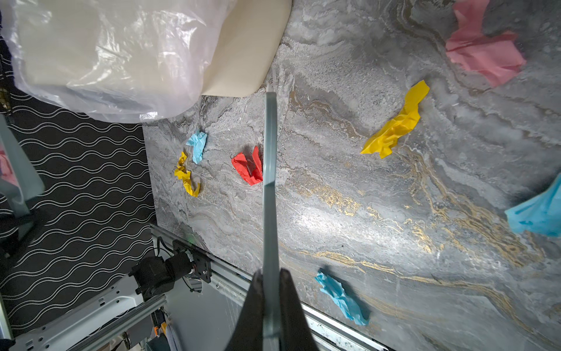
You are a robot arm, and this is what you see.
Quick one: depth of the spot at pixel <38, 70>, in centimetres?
Its depth is about 14.5 centimetres.
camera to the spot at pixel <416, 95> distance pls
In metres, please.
Maybe 0.203 metres.
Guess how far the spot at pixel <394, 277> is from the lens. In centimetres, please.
Around 25.4 centimetres.
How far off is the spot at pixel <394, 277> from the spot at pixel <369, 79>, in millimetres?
Roughly 238 millimetres in a straight line.
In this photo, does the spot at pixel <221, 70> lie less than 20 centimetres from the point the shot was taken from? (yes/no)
no
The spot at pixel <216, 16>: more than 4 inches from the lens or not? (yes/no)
yes
